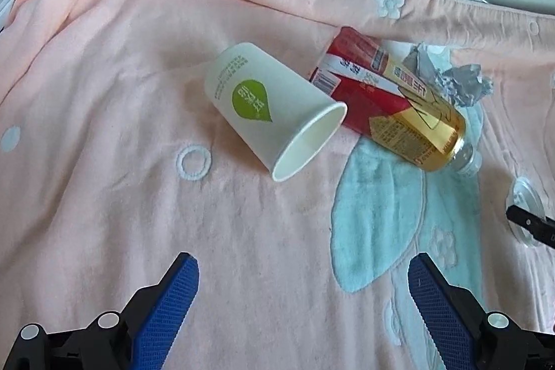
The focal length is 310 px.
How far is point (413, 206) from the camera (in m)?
0.263
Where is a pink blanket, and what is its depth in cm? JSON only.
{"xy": [80, 159], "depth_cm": 16.7}
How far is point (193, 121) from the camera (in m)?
0.215
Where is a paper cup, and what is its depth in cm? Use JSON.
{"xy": [277, 112], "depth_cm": 17.5}
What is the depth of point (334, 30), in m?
0.333
